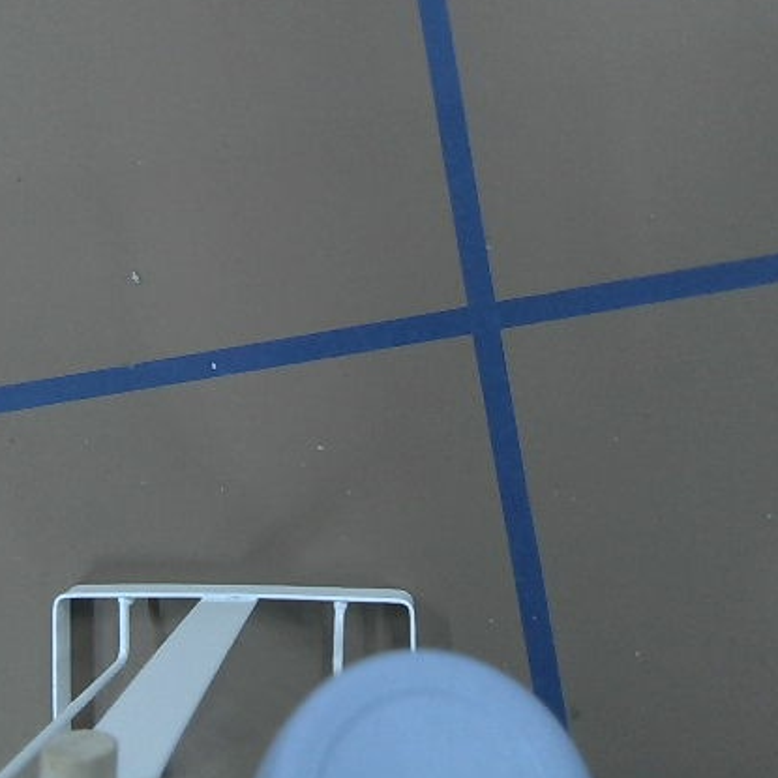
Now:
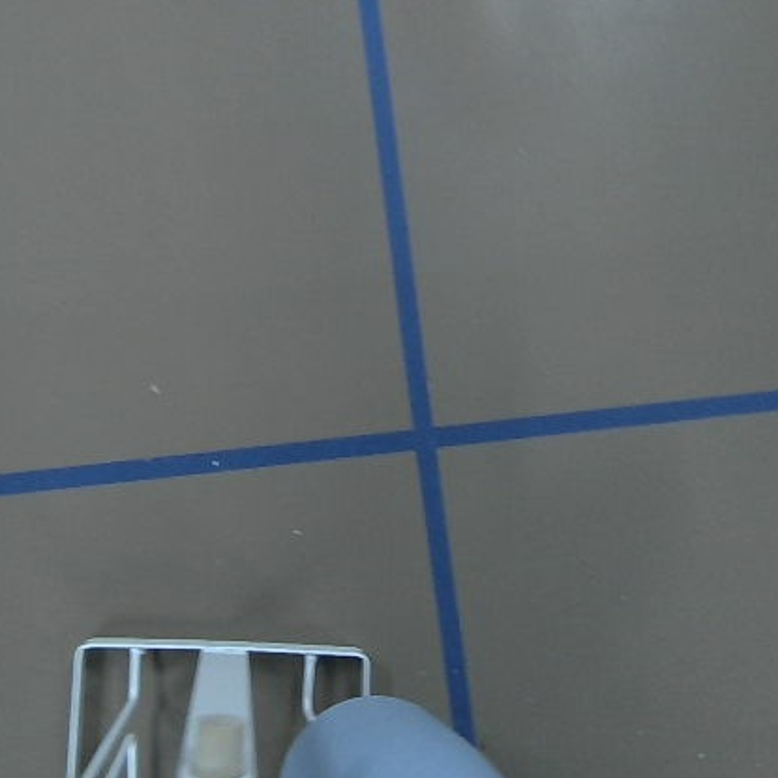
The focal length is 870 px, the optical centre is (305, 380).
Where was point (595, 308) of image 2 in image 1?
[718, 124]
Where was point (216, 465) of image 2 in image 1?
[215, 369]
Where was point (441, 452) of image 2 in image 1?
[506, 335]
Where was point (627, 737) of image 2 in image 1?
[775, 704]
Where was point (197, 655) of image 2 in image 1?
[195, 604]
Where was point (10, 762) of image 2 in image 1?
out of view
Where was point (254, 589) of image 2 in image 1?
[269, 521]
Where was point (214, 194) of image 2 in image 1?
[191, 17]
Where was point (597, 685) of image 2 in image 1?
[731, 635]
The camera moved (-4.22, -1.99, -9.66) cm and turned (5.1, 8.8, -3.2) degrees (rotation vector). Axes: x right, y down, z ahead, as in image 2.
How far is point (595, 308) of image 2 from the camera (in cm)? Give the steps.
Match in image 1: (718, 124)
Lens distortion: small
Corrected for the turn = (718, 124) rotated by (-5.1, -8.8, 3.2) degrees = (568, 236)
Parallax in y = 236 - 308 = -72 px
Pixels from centre = 236 - 380 = -144 px
Depth = (focal length * move down - pixels from centre * move ahead) / parallax = (870 * (-1.99) - (-144) * (-9.66)) / (-72) = (-1731.3 - 1391.04) / (-72) = -3122.34 / (-72) = 43.4 cm
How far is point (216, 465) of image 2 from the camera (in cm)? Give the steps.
Match in image 1: (215, 369)
Lens distortion: small
Corrected for the turn = (215, 369) rotated by (-5.1, -8.8, 3.2) degrees = (75, 438)
Parallax in x = 75 - 216 = -141 px
Pixels from centre = 75 - 305 = -230 px
Depth = (focal length * move right - pixels from centre * move ahead) / parallax = (870 * (-4.22) - (-230) * (-9.66)) / (-141) = (-3671.4 - 2221.8) / (-141) = -5893.2 / (-141) = 41.8 cm
